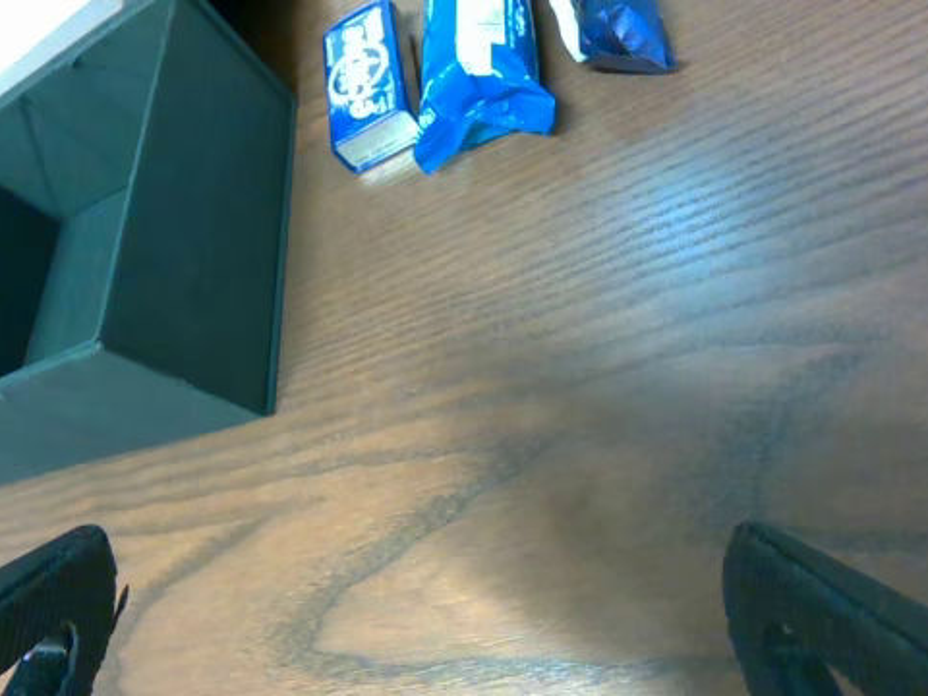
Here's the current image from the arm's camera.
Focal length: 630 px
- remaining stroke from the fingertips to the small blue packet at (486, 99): 6.7 inches
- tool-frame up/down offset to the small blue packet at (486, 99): 2.3 inches up
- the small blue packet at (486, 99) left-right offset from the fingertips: 1.0 inches to the right
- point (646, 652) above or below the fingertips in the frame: below
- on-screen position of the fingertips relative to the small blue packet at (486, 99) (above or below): below
